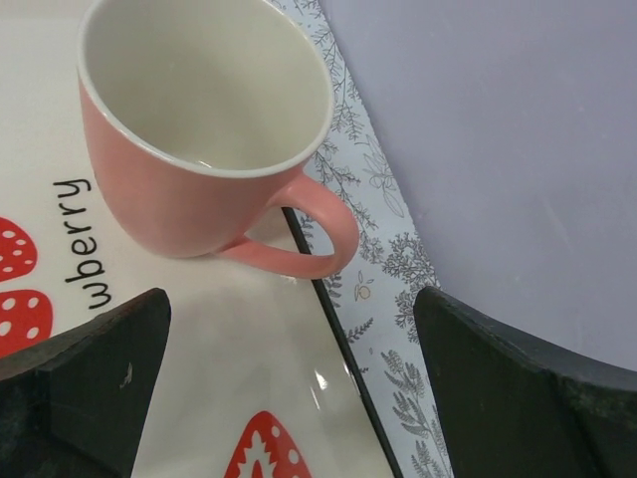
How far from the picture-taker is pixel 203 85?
170mm

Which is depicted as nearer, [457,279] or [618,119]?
[618,119]

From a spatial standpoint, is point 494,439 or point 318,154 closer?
point 494,439

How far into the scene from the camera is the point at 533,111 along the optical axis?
8.36 inches

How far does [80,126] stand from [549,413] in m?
0.23

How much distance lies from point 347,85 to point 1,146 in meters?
0.22

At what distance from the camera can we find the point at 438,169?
0.881 feet

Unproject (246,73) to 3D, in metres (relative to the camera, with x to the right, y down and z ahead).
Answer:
(-0.028, -0.064, 0.166)

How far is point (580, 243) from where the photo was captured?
20.5cm

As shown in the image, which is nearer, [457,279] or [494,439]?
[494,439]

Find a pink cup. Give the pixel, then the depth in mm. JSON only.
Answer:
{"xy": [196, 149], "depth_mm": 196}

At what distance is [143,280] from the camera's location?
0.658 ft

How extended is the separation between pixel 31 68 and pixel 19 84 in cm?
1.2

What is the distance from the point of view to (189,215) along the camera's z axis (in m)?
0.14

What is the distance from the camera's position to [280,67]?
0.532ft

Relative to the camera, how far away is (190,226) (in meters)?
0.15

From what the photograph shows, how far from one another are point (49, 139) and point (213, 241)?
0.11 meters

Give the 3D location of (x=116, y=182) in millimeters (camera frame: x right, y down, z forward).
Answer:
(-66, -18, 137)
